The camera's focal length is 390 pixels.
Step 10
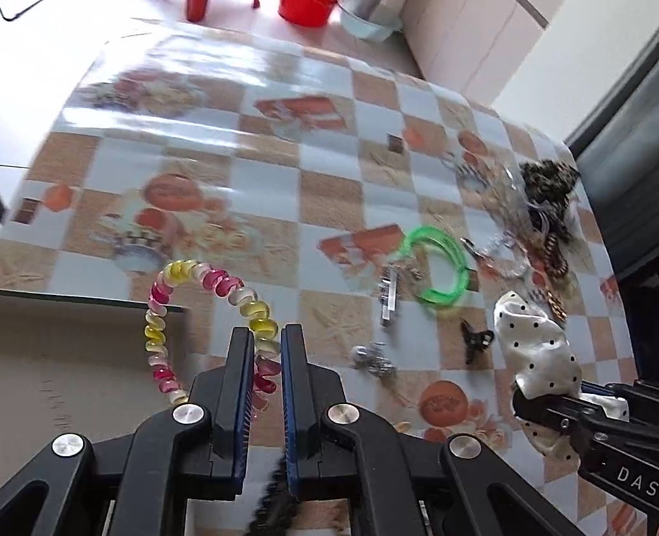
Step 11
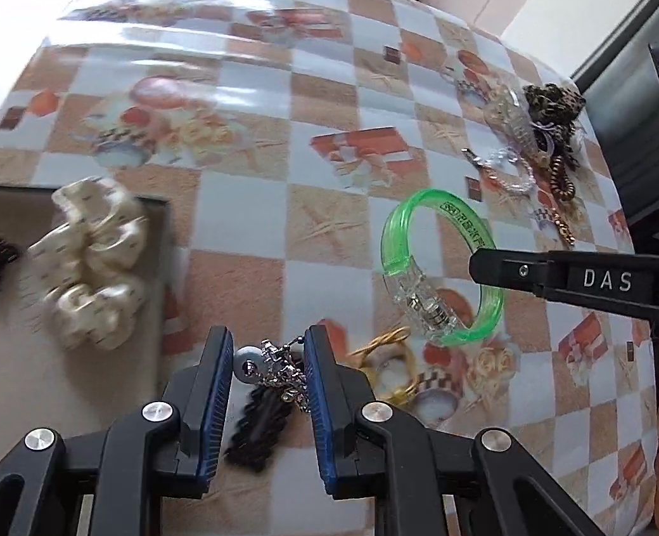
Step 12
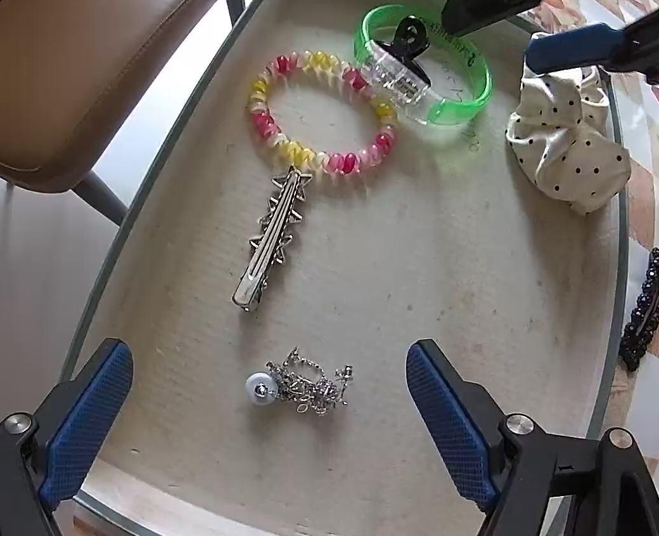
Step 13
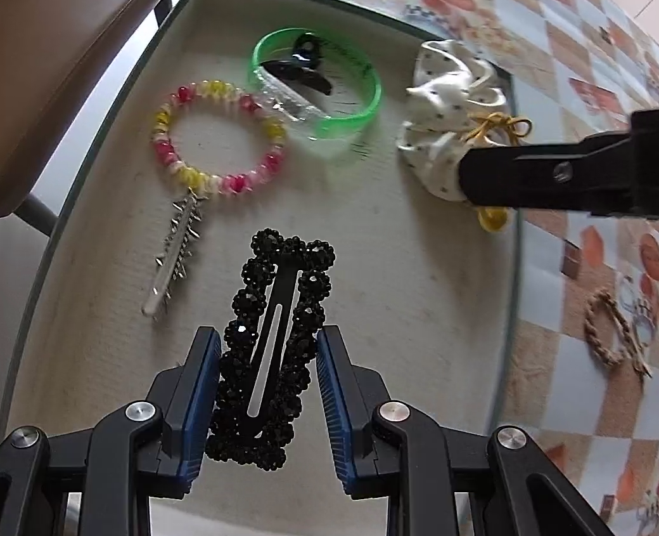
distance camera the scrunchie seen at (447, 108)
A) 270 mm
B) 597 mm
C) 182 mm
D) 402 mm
C
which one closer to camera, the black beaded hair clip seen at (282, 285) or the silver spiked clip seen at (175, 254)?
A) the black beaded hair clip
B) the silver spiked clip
A
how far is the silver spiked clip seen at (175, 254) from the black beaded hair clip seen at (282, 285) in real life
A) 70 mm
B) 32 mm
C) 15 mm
A
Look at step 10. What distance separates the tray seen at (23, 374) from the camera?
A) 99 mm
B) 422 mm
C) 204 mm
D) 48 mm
C
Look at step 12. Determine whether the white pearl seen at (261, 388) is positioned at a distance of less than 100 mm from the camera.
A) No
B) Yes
A
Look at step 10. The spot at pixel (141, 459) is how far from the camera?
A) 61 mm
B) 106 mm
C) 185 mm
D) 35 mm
A
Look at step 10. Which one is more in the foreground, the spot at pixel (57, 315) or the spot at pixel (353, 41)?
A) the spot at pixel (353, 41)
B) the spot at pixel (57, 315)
B
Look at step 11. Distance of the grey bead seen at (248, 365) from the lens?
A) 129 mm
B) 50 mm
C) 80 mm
A
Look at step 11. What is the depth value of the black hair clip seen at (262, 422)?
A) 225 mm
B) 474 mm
A
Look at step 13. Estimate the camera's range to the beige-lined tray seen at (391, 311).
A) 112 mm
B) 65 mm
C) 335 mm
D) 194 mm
D
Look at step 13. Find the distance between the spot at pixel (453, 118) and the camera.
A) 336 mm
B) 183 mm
B
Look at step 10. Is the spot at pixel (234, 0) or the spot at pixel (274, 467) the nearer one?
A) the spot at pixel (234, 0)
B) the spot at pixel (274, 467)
B
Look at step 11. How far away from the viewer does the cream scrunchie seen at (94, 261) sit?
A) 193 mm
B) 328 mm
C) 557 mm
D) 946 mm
A
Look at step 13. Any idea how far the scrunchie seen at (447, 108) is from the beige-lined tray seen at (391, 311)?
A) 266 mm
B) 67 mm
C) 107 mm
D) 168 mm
C
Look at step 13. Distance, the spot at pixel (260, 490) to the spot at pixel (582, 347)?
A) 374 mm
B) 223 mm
B
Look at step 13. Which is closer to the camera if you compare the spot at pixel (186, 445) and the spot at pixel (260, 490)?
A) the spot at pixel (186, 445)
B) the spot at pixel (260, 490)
A
